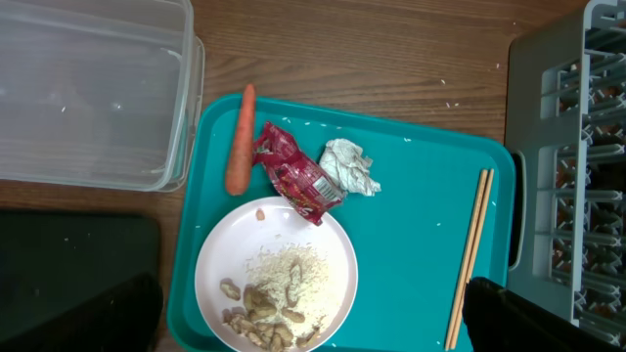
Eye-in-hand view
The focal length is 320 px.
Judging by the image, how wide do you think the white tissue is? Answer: about 1.7 inches
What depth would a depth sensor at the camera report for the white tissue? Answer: about 14.3 inches
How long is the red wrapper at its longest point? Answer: about 4.5 inches
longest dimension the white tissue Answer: about 3.1 inches
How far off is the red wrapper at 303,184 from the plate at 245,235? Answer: about 3.6 inches
